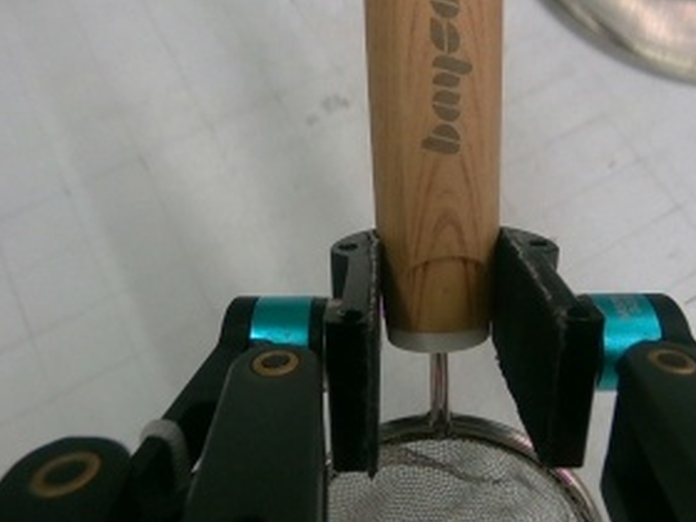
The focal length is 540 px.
Input: For the strainer at 436,145 and point 560,147, whose distance to the camera is larger?
Output: point 560,147
Input: Which is the more distant of point 108,282 and point 448,239?
Output: point 108,282
Input: How much larger is the depth of point 672,110 than that of point 483,128?
Output: 9.2 cm
Input: Do you think point 132,366 or point 585,70 is closer to the camera?
Output: point 132,366
Input: what is distance between the strainer at 436,145 and point 585,70
Output: 12.9 cm
Input: What's the 3D distance point 448,239 to point 560,147?
Output: 10.7 cm
